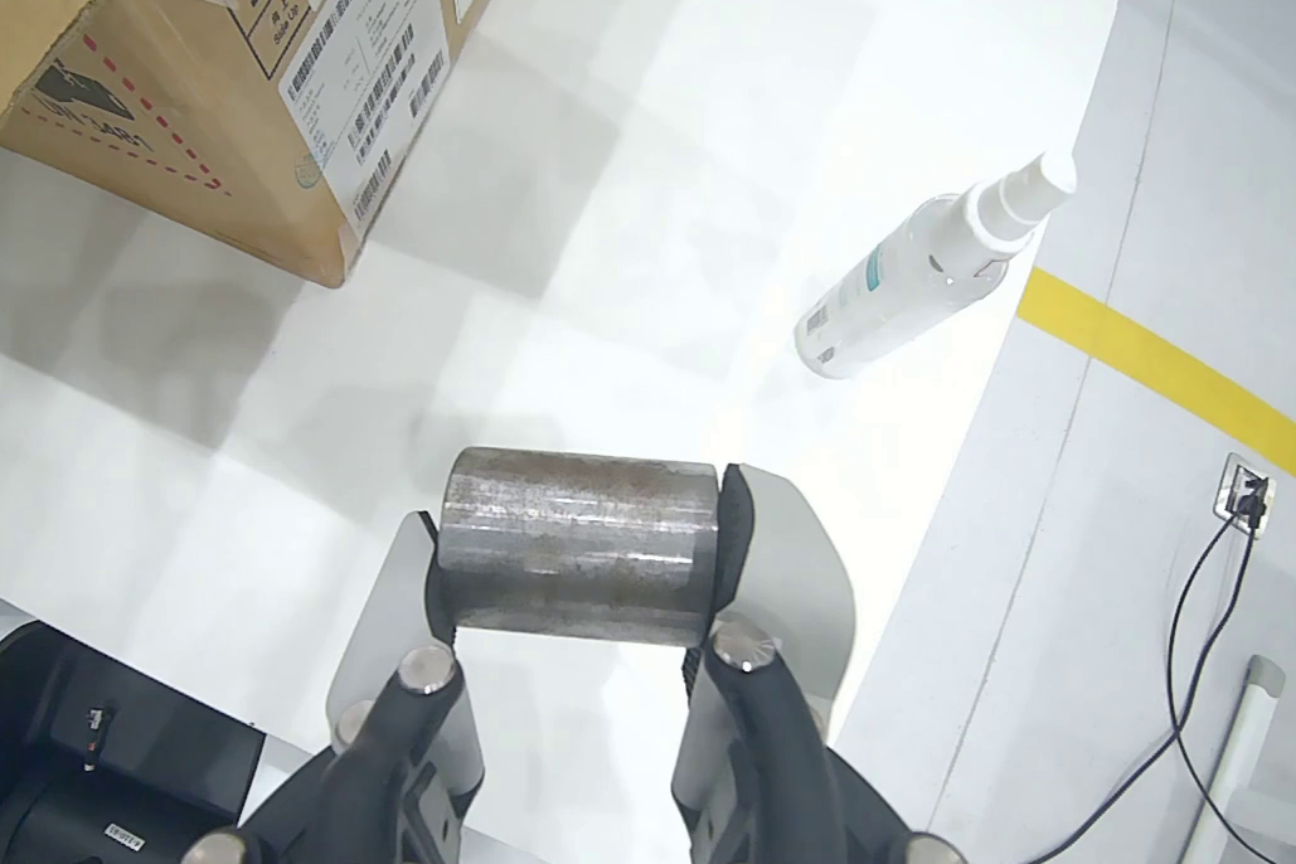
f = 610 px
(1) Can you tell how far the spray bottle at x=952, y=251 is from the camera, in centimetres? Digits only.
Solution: 19.2
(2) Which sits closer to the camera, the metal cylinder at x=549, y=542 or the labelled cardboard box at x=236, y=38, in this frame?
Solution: metal cylinder
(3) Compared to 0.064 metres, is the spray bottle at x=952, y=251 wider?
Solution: No.
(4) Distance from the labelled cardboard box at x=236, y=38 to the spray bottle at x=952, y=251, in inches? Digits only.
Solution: 8.9
